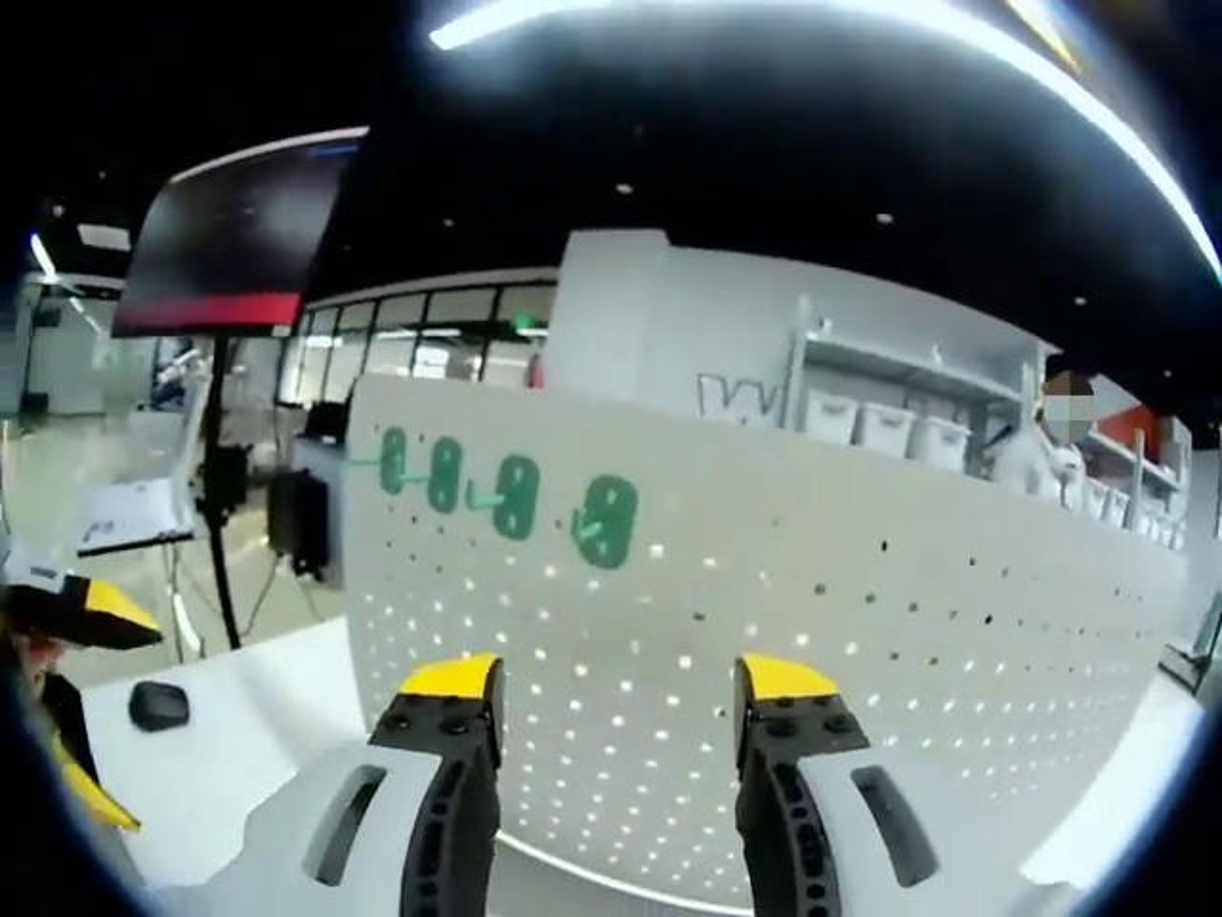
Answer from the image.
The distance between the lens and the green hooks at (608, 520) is 19.0cm.
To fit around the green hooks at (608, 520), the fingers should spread 3.0cm.
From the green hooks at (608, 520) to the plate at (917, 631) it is 16.3cm.
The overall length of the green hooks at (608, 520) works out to 4.5cm.
